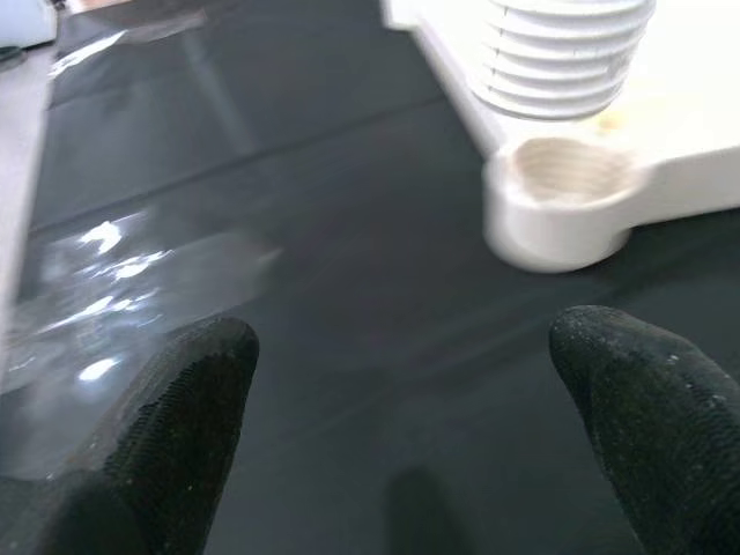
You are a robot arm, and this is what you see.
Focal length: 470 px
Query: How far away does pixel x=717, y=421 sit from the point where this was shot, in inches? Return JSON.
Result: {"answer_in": 2.4}
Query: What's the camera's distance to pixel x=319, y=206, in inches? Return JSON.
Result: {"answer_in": 11.6}
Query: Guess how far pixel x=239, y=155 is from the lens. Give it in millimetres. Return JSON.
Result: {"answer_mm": 356}
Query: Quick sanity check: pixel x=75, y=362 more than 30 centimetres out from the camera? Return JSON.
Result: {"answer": false}
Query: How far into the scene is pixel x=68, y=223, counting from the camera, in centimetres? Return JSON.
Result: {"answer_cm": 32.8}
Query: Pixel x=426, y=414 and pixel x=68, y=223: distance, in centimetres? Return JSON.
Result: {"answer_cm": 28.6}
